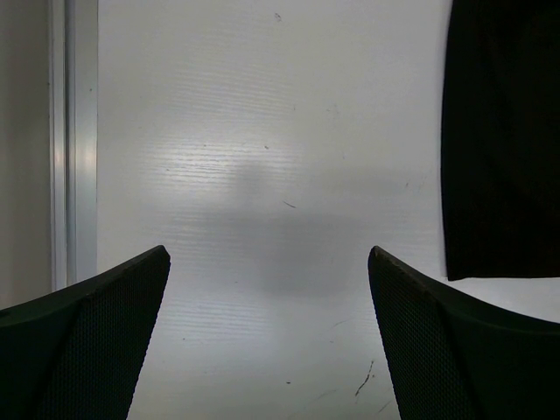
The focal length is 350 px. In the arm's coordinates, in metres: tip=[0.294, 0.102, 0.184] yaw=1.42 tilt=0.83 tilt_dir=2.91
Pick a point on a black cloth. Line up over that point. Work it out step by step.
Black cloth: at (500, 109)
Spot straight below the gripper: (258, 219)
Offset right in the image ≈ 0.235 m
Offset up in the image ≈ 0.109 m
Image right, in the arm's axes = (cos(yaw), sin(yaw)) = (cos(1.42), sin(1.42)) = (0.150, 0.989)
Image up, in the arm's axes = (-sin(yaw), cos(yaw)) = (-0.989, 0.150)
Move = offset right × image right + offset up × image up = 0.235 × (0.150, 0.989) + 0.109 × (-0.989, 0.150) = (-0.073, 0.249) m
Goal = tip + move = (0.294, 0.102) + (-0.073, 0.249) = (0.221, 0.351) m
Length of the move = √((-0.073)² + 0.249²) = 0.259 m
Lined up before the move (within 0.02 m)? 0.259 ≥ 0.02, so no
